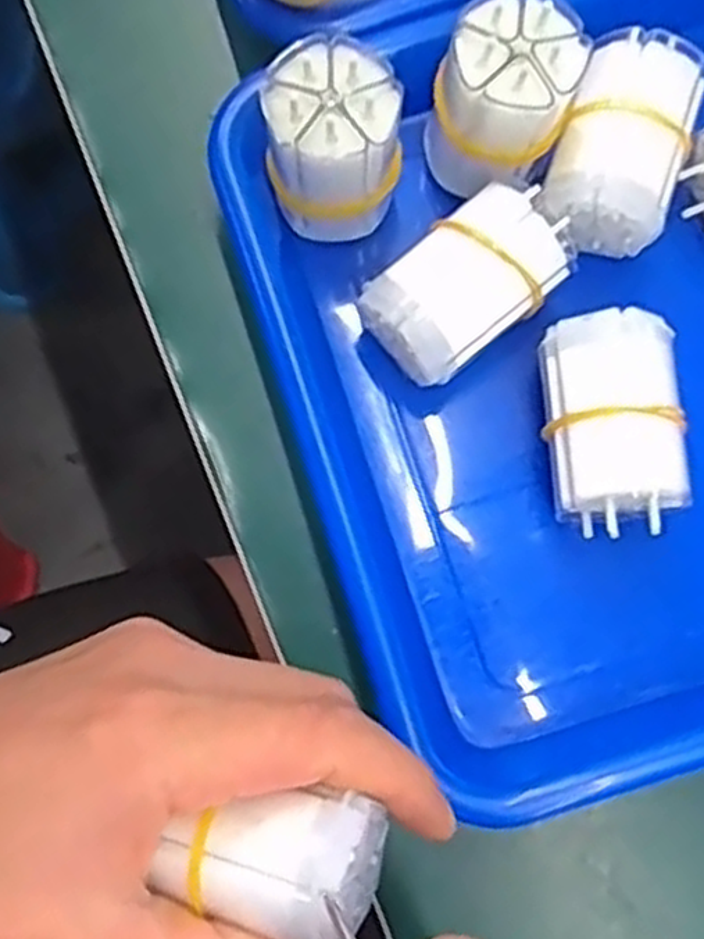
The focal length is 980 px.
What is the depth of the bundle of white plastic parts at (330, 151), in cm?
30.3
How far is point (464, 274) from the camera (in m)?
0.289
